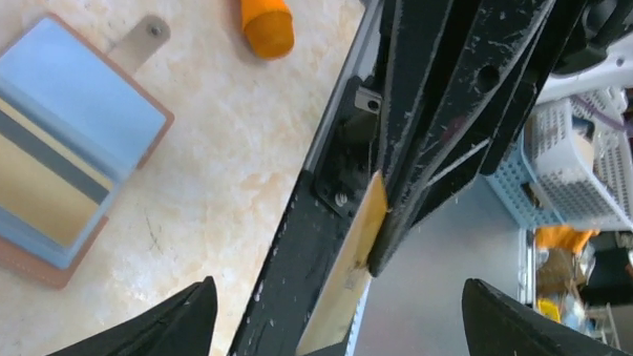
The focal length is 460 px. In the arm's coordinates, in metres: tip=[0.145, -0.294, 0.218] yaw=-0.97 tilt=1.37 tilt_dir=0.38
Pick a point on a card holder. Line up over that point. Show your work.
Card holder: pixel (7, 173)
Going straight down, the gripper lands at: (99, 352)
Error right in the image ≈ -0.074 m
Error up in the image ≈ 0.090 m
Image right, in the arm's axes = (cos(yaw), sin(yaw)) = (cos(-0.97), sin(-0.97)) = (0.565, -0.825)
Image up, in the arm's axes = (-sin(yaw), cos(yaw)) = (0.825, 0.565)
Move = error right × image right + error up × image up = -0.074 × (0.565, -0.825) + 0.090 × (0.825, 0.565) = (0.032, 0.112) m
New position = tip + move = (0.145, -0.294) + (0.032, 0.112) = (0.177, -0.182) m
Distance to move = √(0.032² + 0.112²) = 0.116 m
Already lined up (within 0.02 m)? 0.116 ≥ 0.02, so no
